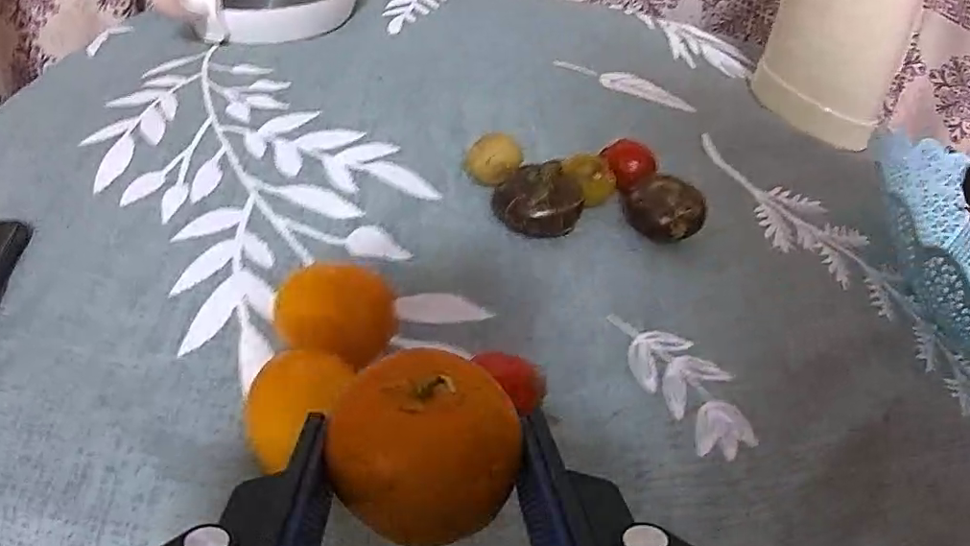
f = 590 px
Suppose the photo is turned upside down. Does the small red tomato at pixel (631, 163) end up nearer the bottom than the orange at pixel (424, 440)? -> Yes.
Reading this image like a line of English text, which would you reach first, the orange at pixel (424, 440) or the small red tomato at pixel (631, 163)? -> The orange.
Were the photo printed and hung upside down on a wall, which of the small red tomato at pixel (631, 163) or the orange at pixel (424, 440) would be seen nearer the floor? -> The small red tomato.
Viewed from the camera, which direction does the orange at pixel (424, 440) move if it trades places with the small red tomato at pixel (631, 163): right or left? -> Right.
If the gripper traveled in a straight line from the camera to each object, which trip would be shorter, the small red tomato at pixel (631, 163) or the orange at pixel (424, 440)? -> The orange.
